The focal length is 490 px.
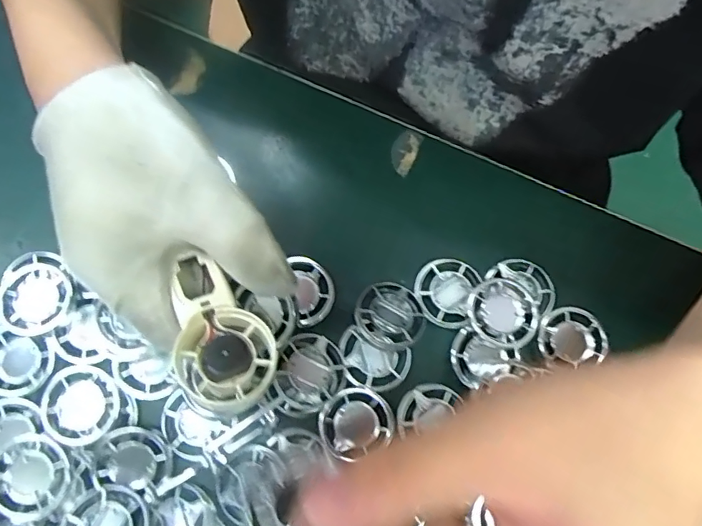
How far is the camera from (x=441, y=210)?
0.35 metres

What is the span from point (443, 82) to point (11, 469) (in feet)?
1.13

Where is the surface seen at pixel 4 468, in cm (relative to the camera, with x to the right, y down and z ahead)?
(-17.1, 10.2, 23.0)

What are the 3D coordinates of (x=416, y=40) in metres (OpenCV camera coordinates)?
(0.044, -0.150, 0.336)

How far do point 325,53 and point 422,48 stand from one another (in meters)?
0.07

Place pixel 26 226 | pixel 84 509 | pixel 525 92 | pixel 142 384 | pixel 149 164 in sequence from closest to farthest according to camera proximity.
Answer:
pixel 149 164, pixel 84 509, pixel 142 384, pixel 26 226, pixel 525 92

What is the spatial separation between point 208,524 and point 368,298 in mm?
139

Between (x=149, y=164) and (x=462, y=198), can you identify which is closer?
(x=149, y=164)

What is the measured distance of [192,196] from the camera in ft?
0.60

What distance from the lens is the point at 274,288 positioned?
20.2 centimetres

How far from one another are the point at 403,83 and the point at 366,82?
0.03 metres

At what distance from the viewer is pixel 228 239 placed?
0.619ft

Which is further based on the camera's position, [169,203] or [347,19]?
[347,19]

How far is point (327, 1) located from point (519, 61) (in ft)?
0.45

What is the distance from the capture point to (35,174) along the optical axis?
451 millimetres

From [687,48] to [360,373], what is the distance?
0.766 ft

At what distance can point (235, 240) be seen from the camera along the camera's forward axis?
0.19 meters

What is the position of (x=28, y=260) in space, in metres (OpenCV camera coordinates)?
(-0.178, -0.001, 0.259)

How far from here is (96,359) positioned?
9.87 inches

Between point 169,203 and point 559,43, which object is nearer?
point 169,203

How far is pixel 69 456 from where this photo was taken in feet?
0.78

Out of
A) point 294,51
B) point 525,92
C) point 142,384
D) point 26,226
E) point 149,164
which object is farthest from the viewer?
point 294,51

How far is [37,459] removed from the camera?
234 millimetres
